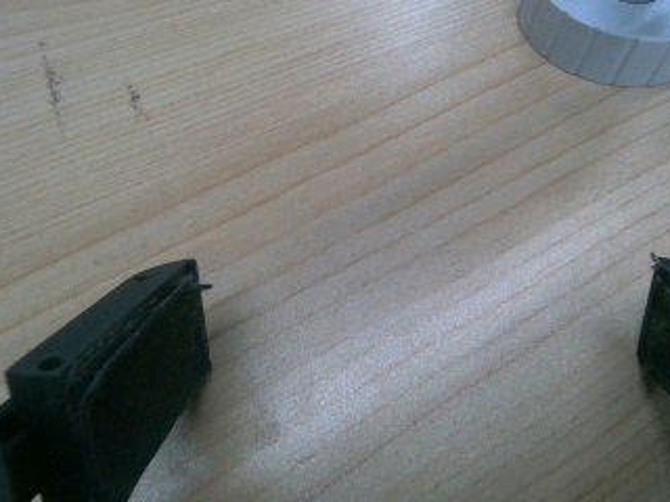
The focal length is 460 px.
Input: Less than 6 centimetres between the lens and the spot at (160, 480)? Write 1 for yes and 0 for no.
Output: 0
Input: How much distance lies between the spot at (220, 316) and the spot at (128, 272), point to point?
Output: about 2.5 centimetres
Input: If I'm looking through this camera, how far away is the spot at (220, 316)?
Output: about 10.2 centimetres
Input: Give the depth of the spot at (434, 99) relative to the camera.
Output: about 12.6 centimetres
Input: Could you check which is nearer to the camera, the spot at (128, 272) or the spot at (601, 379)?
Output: the spot at (601, 379)
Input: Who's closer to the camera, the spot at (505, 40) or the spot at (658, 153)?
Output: the spot at (658, 153)
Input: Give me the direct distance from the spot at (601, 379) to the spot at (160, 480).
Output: about 8.9 centimetres
